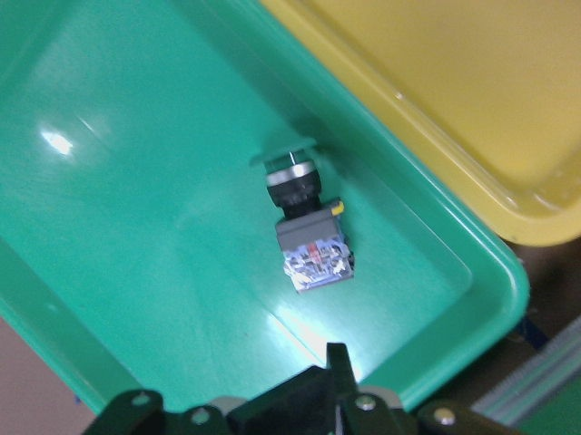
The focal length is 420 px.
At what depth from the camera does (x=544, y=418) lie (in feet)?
0.60

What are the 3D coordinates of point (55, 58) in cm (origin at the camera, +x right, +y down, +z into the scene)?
(-14.7, -9.9, 26.1)

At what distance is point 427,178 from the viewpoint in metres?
0.21

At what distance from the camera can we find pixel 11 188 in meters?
0.28

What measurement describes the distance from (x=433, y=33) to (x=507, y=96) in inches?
2.10

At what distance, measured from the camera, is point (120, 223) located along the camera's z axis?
0.886ft

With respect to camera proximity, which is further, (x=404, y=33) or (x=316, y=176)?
(x=404, y=33)

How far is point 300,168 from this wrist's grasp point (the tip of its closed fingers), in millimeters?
96

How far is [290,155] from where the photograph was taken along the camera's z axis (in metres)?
0.22

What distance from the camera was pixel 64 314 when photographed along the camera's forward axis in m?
0.28

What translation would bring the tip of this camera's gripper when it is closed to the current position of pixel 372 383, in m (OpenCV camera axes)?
(0.037, 0.043, 0.094)

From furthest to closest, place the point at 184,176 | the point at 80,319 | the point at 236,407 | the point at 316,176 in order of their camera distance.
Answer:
the point at 80,319 → the point at 184,176 → the point at 316,176 → the point at 236,407

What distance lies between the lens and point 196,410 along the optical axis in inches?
4.34

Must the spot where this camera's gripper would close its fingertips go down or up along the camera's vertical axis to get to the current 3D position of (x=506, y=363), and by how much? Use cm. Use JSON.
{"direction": "down", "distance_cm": 2.4}

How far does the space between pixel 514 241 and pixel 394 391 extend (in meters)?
0.10

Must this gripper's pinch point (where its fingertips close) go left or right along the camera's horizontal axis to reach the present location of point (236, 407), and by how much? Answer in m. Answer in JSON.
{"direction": "left", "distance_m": 0.026}

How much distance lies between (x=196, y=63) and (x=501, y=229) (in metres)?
0.19

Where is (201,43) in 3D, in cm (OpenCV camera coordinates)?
(-5.3, -10.2, 24.7)

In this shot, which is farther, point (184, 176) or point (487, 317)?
point (184, 176)

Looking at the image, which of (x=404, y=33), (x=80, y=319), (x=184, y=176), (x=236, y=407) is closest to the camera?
(x=236, y=407)

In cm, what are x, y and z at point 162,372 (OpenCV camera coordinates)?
(-8.6, 10.3, 28.0)

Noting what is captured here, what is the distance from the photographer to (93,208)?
10.69 inches

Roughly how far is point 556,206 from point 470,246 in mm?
47

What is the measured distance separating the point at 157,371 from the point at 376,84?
22.5cm

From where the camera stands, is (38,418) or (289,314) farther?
(38,418)

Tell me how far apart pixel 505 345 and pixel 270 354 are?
0.455 ft

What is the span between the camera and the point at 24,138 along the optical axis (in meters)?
0.27
